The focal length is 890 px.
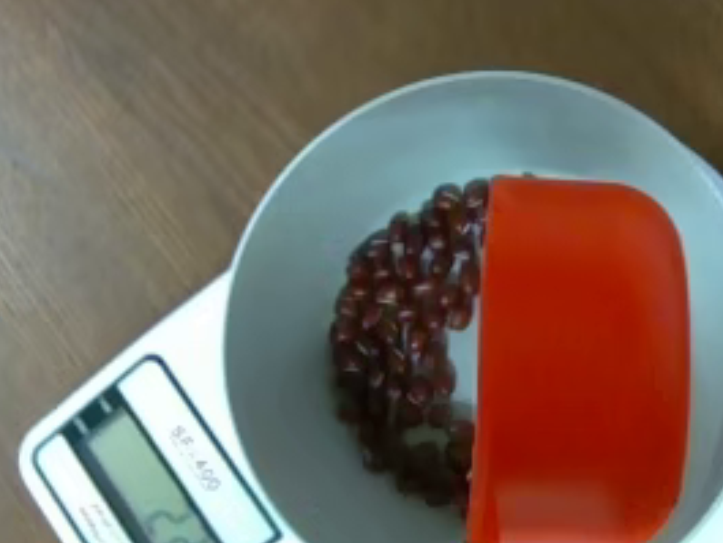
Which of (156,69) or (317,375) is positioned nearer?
(317,375)

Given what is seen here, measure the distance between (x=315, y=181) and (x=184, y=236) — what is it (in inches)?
4.11

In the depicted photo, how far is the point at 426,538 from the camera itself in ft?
0.706

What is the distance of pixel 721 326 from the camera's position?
191mm

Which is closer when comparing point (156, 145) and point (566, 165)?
point (566, 165)

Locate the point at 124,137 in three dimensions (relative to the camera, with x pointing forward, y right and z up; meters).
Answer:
(0.312, -0.078, 0.045)

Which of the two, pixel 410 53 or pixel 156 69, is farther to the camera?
pixel 156 69

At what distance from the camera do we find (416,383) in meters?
0.229

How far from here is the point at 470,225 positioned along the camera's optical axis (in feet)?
0.763

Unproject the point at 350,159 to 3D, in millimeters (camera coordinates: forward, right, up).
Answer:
(211, -2, 26)

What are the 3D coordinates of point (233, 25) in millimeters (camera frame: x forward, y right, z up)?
(307, -42, 82)

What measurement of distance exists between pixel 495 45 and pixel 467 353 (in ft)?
0.362

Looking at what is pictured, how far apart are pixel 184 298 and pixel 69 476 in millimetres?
64

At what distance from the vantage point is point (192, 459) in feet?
0.887

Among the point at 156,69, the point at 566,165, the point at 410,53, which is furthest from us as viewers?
the point at 156,69

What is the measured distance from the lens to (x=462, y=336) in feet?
0.761

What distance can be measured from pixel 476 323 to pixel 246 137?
0.112m

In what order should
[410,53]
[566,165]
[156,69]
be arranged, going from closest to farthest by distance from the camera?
[566,165]
[410,53]
[156,69]

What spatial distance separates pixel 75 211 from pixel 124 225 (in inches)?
0.72

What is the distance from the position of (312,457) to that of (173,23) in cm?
17.0

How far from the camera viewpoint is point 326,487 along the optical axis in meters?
0.211

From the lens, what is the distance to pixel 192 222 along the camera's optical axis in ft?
0.992

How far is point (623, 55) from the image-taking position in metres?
0.276
